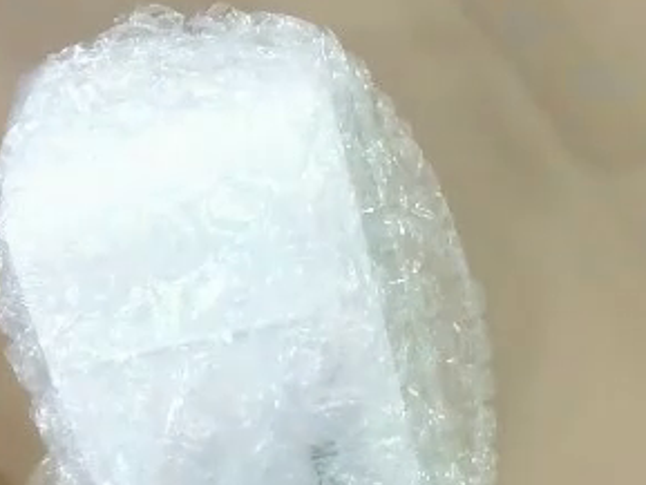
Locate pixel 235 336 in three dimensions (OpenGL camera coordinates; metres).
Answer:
(-0.011, -0.012, -0.104)

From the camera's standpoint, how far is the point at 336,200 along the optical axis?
10.2 cm

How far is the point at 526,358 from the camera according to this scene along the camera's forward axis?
53.3cm

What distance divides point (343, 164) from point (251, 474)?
0.04 meters

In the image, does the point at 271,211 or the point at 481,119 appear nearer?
the point at 271,211

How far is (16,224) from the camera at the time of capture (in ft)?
0.33

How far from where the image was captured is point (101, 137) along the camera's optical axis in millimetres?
102

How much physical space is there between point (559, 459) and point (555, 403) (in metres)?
0.04

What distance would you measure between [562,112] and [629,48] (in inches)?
2.64

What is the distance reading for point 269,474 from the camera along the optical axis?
0.354 feet

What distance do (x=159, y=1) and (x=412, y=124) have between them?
19.0 cm

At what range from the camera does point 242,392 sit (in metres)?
0.11

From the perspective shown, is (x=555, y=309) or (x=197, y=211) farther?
(x=555, y=309)

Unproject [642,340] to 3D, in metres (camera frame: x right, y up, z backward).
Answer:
(0.220, -0.064, -0.528)

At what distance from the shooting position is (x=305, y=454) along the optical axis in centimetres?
10.8

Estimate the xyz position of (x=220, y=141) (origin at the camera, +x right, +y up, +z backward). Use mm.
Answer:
(-13, 13, -100)

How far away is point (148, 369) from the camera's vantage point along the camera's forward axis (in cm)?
10.5

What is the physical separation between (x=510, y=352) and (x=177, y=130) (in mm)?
465

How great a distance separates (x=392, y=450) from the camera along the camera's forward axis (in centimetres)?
10.8

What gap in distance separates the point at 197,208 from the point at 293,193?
0.01 metres
